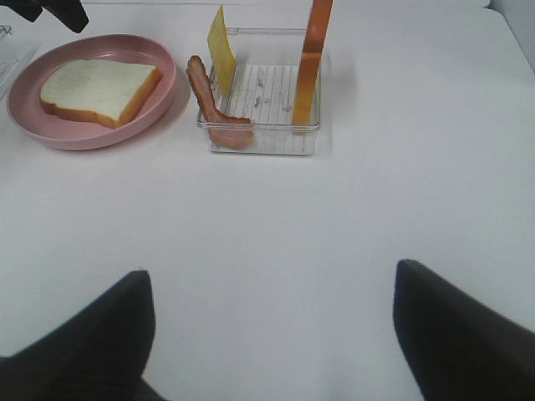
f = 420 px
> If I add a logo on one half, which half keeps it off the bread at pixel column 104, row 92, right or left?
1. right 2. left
1. right
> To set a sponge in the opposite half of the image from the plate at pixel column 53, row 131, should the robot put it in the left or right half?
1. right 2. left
1. right
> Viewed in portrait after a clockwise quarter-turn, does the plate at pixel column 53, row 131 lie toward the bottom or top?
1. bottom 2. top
2. top
